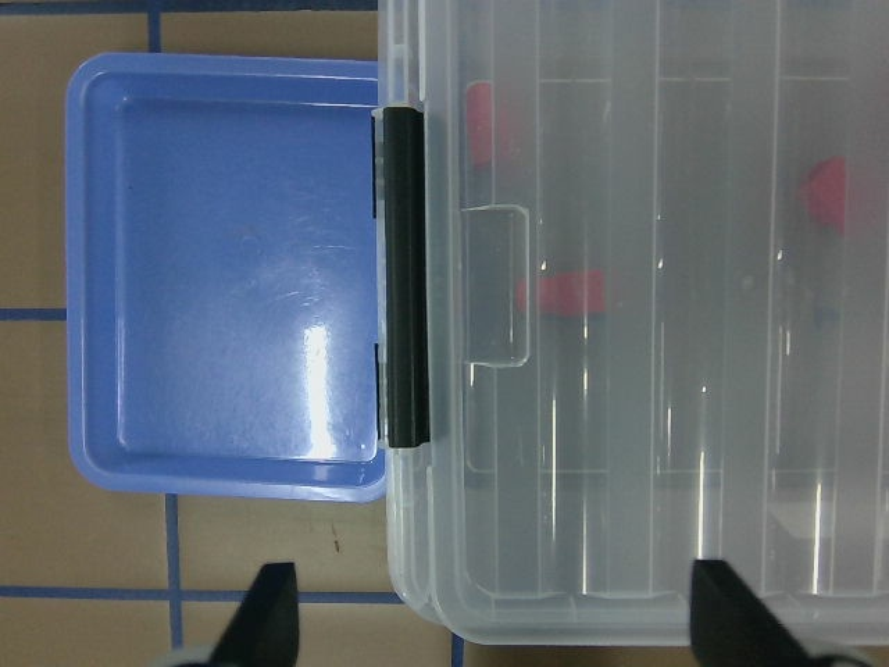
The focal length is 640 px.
the blue tray at (224, 246) is the destination; in depth from the camera, the black latch strip goes farther
With respect to the black latch strip, the fingertips show up on the right side of the frame.
Since the blue tray at (224, 246) won't move, the black latch strip must go to the left in the image to meet it.
Toward the blue tray at (224, 246), the black latch strip must move in the image in this vertical direction: down.
